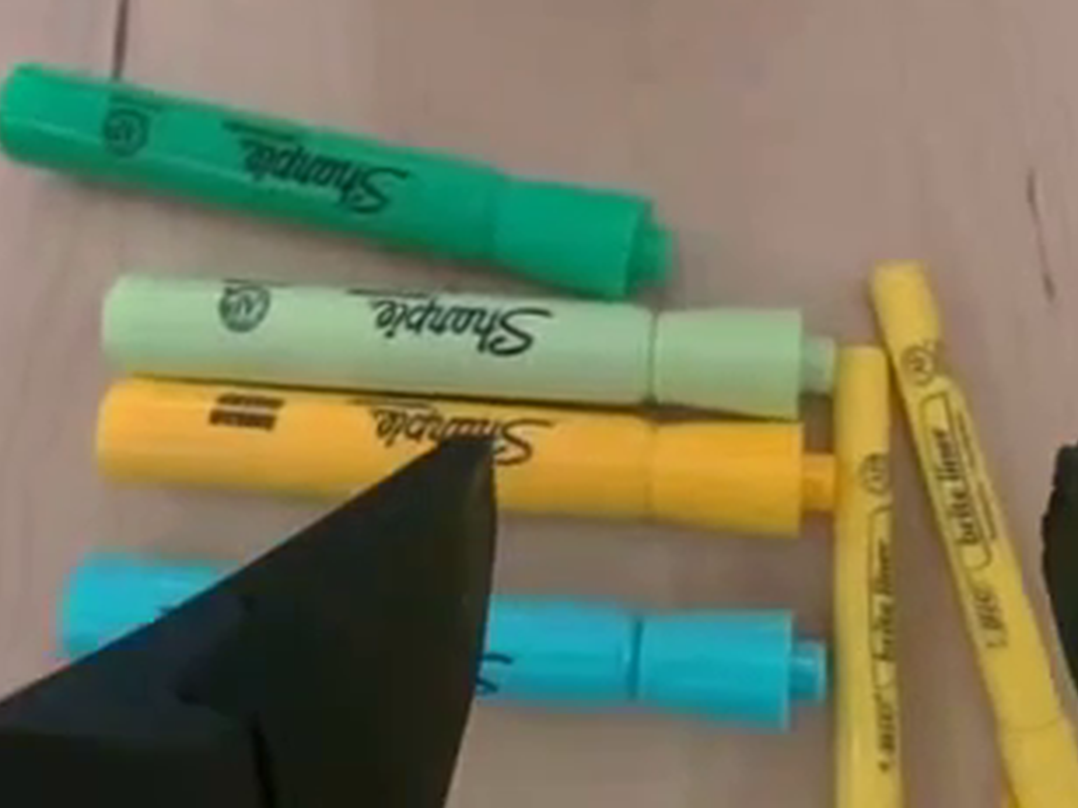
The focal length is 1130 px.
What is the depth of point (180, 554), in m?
0.195
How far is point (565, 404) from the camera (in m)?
0.187
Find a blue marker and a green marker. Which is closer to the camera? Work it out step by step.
Blue marker: at (722, 666), depth: about 17.1 cm
Green marker: at (103, 131), depth: about 19.4 cm
Comparison: 17.1 < 19.4
Closer: blue marker
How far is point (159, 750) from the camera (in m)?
0.053
